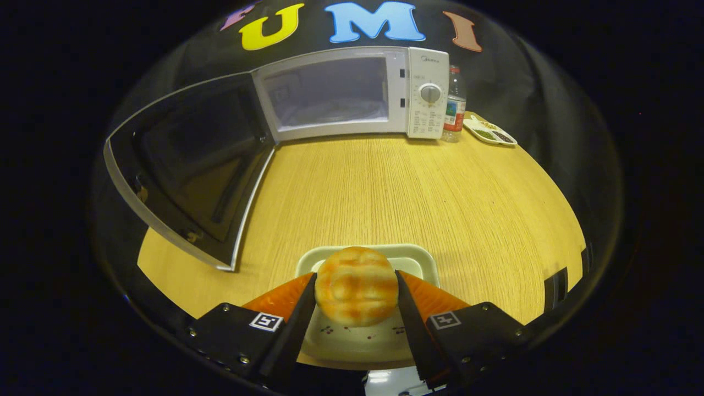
I'm wondering how far the round golden-brown bun @ (356,286) is from the pale rectangular plate @ (410,253). Use inches. No need to be exact. -> 4
So which is further, the round golden-brown bun @ (356,286) or the pale rectangular plate @ (410,253)? -> pale rectangular plate
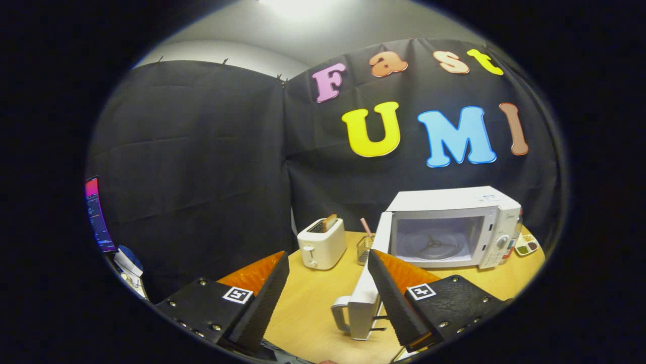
I'm wondering how far the microwave @ (454,228) is from the spot at pixel (373,192). Use inches. No need to be exact. -> 17
So which is further, the microwave @ (454,228) or the spot at pixel (194,231)? -> spot at pixel (194,231)
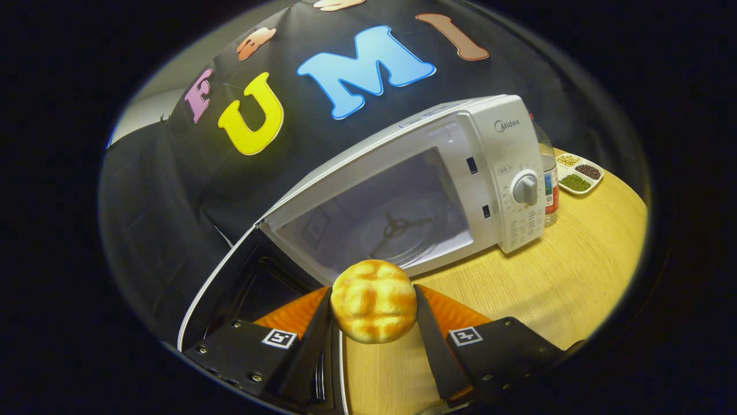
I'm wondering how far the golden bun @ (373,301) is from the spot at pixel (277,258). Use inches. No need to be exact. -> 8
So which is further, the spot at pixel (323,192) or the golden bun @ (373,301)? -> spot at pixel (323,192)
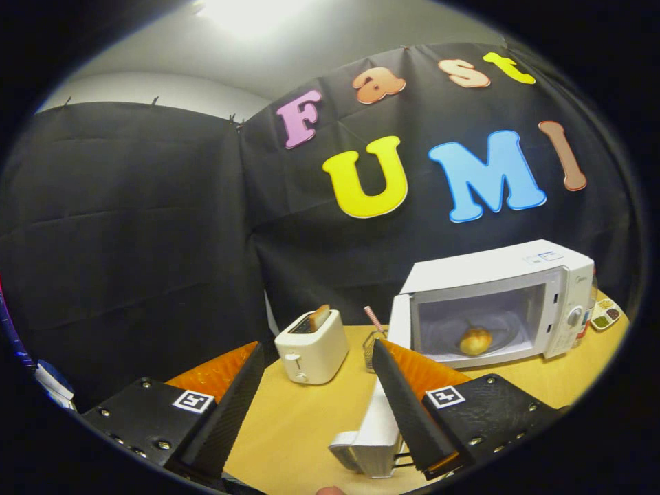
I'm wondering how far the far-edge microwave @ (496,303) is from the table @ (298,420). Use inches. No need to be exact. -> 23
So which is further, the far-edge microwave @ (496,303) or the table @ (298,420)? -> far-edge microwave
